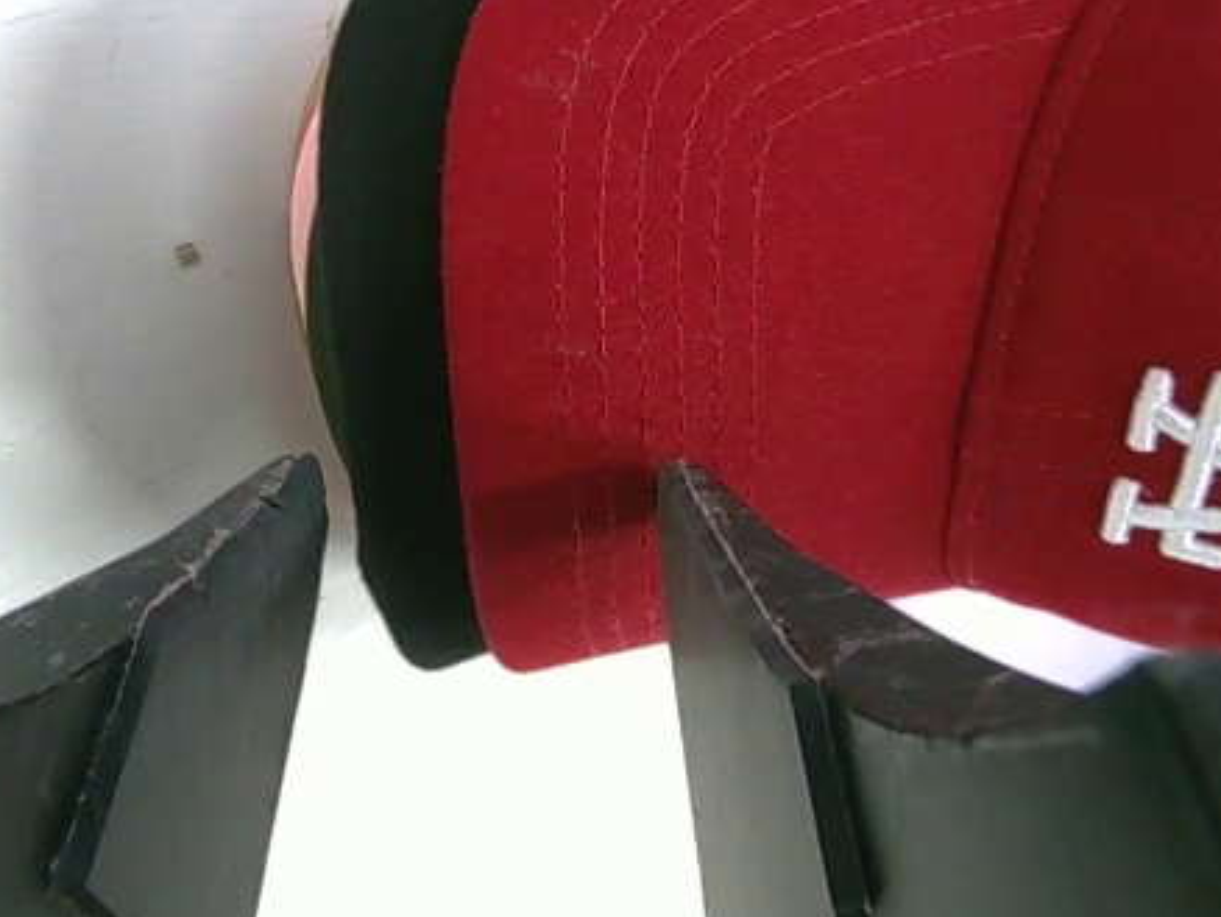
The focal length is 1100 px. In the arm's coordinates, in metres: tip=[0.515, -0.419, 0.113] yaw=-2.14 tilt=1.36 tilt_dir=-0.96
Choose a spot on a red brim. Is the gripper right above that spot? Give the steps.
Red brim: pixel (773, 157)
Where the gripper would land: (393, 491)
Offset right in the picture ≈ 0.011 m
Offset up in the picture ≈ 0.045 m
Picture right, in the arm's axes = (cos(yaw), sin(yaw)) = (cos(-2.14), sin(-2.14)) = (-0.539, -0.842)
Picture up, in the arm's axes = (-sin(yaw), cos(yaw)) = (0.842, -0.539)
Move = offset right * picture right + offset up * picture up = 0.011 * (-0.539, -0.842) + 0.045 * (0.842, -0.539) = (0.032, -0.034) m
Goal = tip + move = (0.515, -0.419) + (0.032, -0.034) = (0.547, -0.453) m
Distance to move = sqrt(0.032^2 + (-0.034)^2) = 0.047 m
Lined up (within 0.02 m)? 0.047 >= 0.02, so no
